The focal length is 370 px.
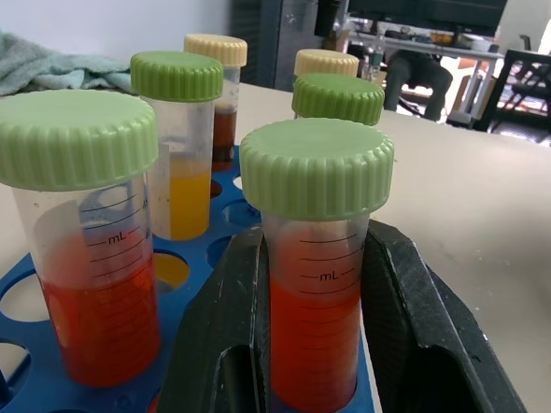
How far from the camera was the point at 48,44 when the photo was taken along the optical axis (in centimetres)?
57.6

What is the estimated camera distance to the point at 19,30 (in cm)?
52.5

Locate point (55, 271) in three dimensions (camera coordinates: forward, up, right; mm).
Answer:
(88, -16, -53)

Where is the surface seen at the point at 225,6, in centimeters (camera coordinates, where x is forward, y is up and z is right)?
(105.6, 58.2, -14.4)

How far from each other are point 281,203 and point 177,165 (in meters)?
0.090

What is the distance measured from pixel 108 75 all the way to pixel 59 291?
0.521 meters

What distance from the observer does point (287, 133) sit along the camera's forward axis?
0.083 m

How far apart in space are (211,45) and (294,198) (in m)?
0.148

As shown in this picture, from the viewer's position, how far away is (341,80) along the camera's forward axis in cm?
14.7

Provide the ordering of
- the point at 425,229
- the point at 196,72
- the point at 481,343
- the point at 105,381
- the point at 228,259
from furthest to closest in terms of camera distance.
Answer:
1. the point at 425,229
2. the point at 196,72
3. the point at 105,381
4. the point at 228,259
5. the point at 481,343

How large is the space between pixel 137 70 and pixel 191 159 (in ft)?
0.126

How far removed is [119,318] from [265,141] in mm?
61

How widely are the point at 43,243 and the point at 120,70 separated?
0.536m

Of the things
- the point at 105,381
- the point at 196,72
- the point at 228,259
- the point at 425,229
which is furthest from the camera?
the point at 425,229

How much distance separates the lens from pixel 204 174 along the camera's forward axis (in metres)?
0.158

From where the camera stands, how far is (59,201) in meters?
0.078

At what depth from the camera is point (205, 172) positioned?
0.158 m

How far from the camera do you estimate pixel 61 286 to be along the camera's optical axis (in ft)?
0.296

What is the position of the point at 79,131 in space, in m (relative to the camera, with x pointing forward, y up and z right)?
(0.071, 0.015, -0.038)

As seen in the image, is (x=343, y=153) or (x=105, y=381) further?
(x=105, y=381)

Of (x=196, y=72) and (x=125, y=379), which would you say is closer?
(x=125, y=379)

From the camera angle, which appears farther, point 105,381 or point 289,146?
point 105,381

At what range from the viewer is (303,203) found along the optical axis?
0.070 metres
